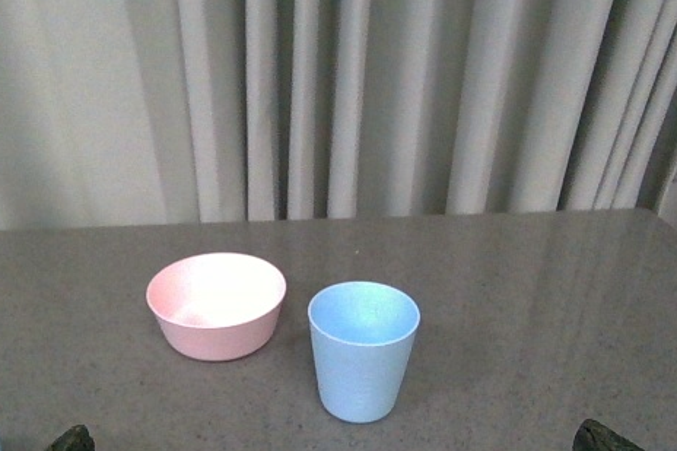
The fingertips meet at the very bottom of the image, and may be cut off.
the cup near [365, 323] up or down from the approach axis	Down
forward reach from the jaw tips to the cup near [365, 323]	307mm
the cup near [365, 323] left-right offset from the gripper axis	Right 54mm
